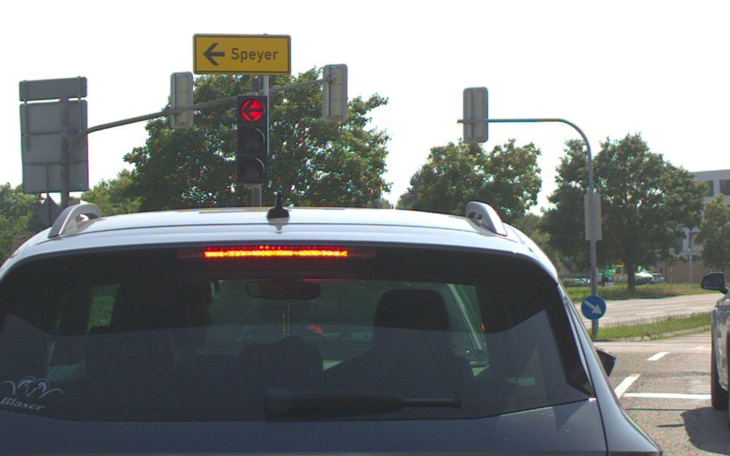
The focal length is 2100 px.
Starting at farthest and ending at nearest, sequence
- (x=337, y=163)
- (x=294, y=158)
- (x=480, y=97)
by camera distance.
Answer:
(x=337, y=163)
(x=294, y=158)
(x=480, y=97)

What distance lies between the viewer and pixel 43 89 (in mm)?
52824

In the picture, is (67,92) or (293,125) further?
(293,125)

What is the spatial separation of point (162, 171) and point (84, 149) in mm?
16157

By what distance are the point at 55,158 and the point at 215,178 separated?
634 inches

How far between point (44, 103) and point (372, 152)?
17.6 m

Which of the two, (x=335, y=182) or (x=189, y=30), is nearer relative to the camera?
(x=189, y=30)

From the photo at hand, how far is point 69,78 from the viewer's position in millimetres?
52626

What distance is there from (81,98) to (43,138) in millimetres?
1781

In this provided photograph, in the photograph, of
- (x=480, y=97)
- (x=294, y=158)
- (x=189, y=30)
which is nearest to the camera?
(x=189, y=30)

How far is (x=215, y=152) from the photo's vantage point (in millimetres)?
66968

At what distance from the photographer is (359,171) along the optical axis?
68.7 meters

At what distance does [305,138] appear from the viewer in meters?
67.4

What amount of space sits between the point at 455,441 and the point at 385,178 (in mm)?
65565

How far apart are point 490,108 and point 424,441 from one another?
4751 centimetres

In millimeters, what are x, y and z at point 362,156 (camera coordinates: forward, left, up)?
(68005, 82, 2302)

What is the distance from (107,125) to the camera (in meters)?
52.1

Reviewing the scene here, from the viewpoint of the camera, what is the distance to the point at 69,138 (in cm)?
5261

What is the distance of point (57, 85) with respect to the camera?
52723 millimetres

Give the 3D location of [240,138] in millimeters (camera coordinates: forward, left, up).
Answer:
(67199, 3986, 2842)

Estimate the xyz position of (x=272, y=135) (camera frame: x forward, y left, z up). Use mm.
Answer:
(67300, 2984, 2941)

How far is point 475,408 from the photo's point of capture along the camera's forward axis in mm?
3924

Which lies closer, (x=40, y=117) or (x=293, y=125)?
(x=40, y=117)
